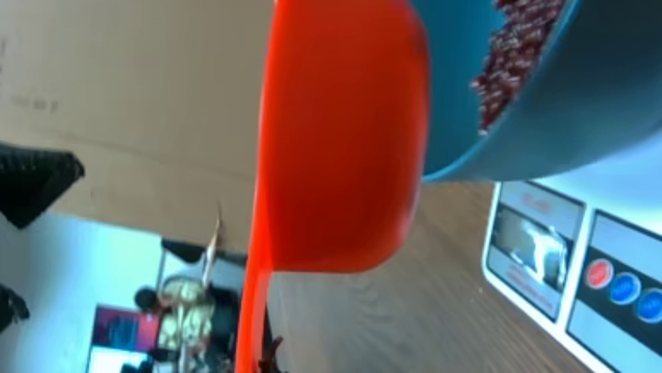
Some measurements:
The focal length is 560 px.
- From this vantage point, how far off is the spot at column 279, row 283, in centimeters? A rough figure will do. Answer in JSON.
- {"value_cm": 93}
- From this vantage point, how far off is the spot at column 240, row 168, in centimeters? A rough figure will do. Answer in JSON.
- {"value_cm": 105}
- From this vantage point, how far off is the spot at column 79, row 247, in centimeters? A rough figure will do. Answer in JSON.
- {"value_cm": 364}
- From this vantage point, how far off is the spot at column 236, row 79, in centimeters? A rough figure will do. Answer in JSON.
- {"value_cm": 100}
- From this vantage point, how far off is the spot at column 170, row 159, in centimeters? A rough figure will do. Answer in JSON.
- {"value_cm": 103}
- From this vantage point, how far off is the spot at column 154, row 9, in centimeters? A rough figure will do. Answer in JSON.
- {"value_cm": 93}
